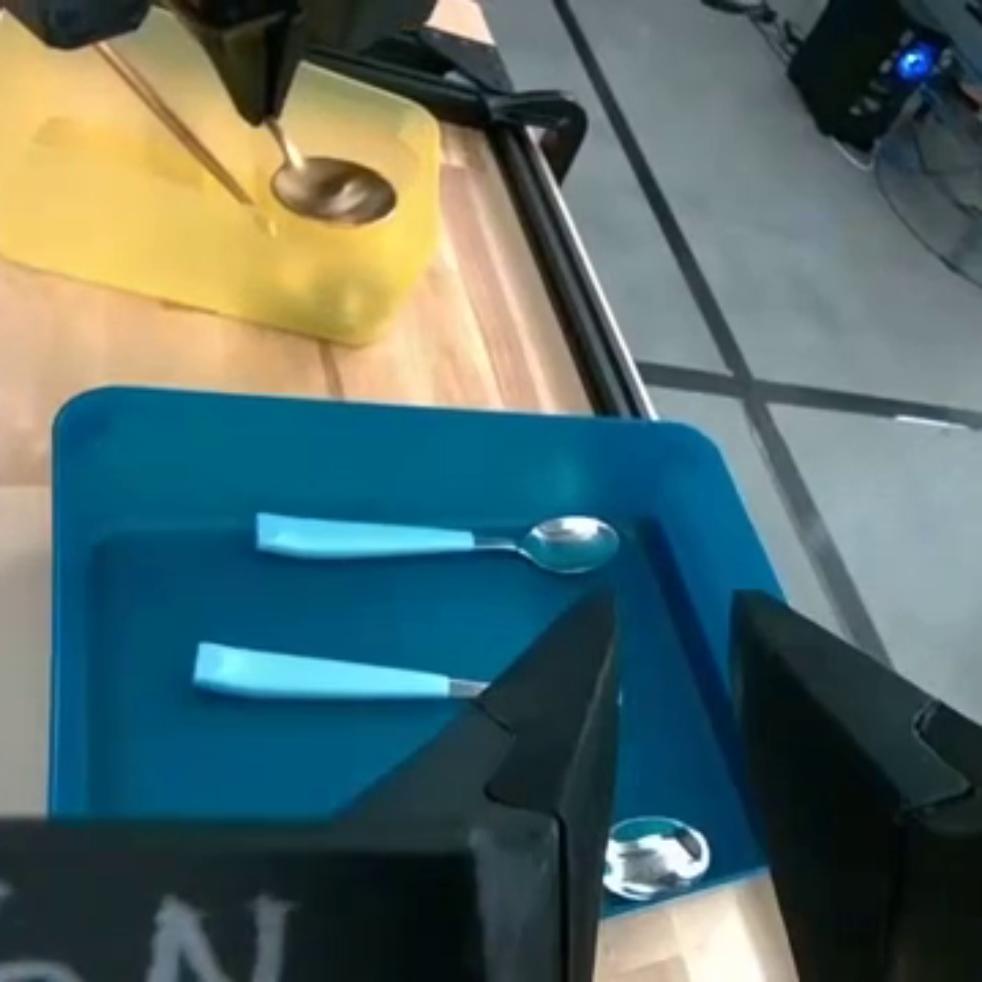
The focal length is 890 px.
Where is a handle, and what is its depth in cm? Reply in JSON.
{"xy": [290, 536], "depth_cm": 33.4}
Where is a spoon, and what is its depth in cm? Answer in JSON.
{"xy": [568, 544], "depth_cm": 39.1}
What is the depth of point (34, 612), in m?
0.289
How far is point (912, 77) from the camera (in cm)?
320.6
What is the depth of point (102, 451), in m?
0.287
